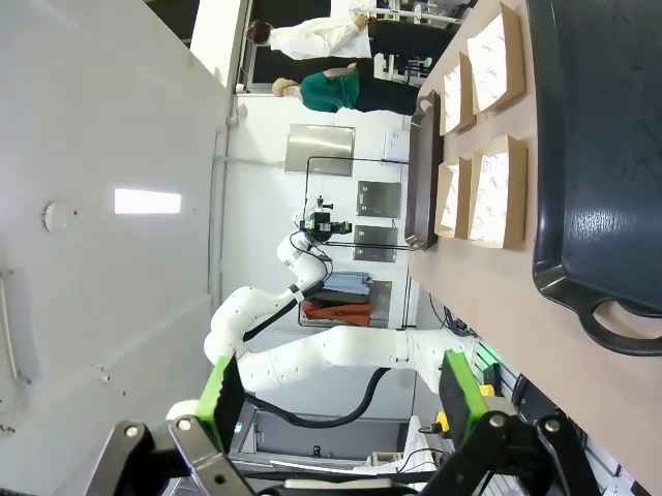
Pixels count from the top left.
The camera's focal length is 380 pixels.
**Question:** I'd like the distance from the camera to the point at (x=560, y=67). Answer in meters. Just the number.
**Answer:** 0.31

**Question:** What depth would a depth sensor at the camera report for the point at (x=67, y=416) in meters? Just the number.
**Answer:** 1.68

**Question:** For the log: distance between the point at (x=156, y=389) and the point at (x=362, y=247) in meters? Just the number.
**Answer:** 2.66

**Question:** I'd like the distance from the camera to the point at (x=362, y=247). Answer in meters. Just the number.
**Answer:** 4.29

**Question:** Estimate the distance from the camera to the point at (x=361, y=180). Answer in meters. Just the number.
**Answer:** 4.34

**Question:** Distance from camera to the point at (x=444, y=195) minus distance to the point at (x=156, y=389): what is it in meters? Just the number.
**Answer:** -2.15

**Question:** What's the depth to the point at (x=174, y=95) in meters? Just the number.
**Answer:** 2.95

